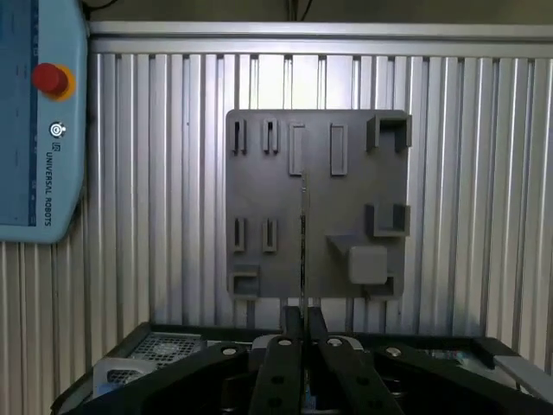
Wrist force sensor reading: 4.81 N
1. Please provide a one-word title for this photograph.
Workstation
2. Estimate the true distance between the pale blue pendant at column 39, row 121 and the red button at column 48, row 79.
1.8 inches.
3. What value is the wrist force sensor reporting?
4.81 N
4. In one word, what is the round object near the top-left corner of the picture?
Button
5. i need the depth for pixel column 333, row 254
15.5 inches.
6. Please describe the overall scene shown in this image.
A grey board with rectangular slots and raised holders rests on a ribbed metal surface, with a grey block-like piece towards its lower right. Dark gripper fingers extend up from the bottom edge of the view. Part of a blue control device is visible on the left.
